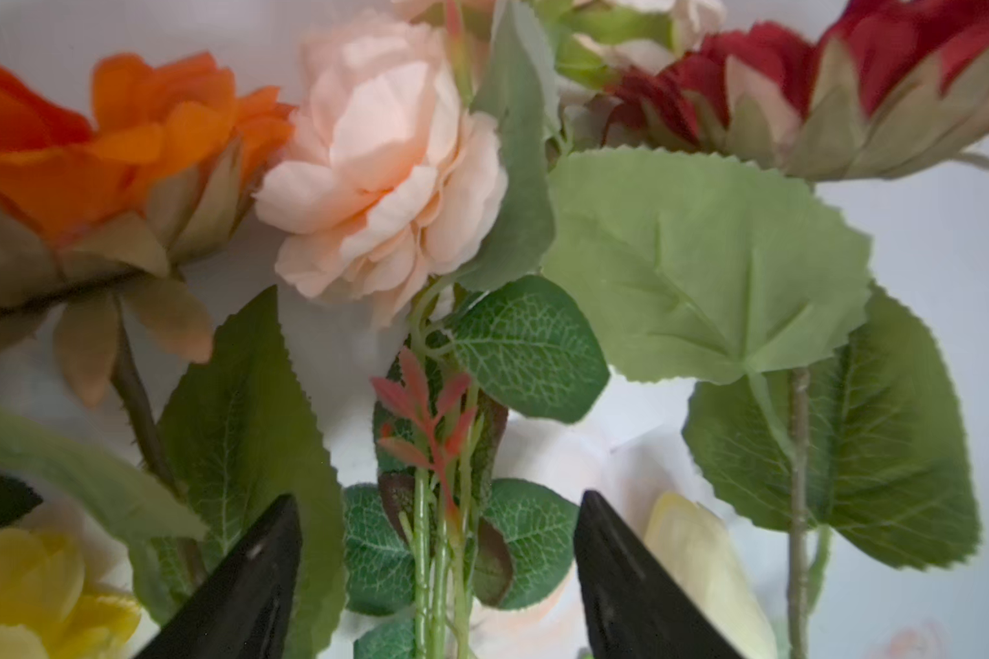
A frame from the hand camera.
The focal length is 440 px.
- What up/down adjustment of the end effector, in its own frame, centers it on the orange flower at <26, 161>?
Options: down by 3 in | up by 3 in
- up by 3 in
- To get the tool pointing straight at the bare stem at <799, 559>, which way do I go and by how much?
Options: left by 4 in, down by 2 in | right by 4 in, up by 2 in | left by 4 in, up by 2 in | right by 4 in, down by 2 in
- right by 4 in, down by 2 in
- Tell me which way, left or right, the TCP should go for the green stem at <825, 530>.
Options: right | left
- right
- Checking alignment with the orange flower at <26, 161>: does the arm go left or right?
Options: right | left
- left
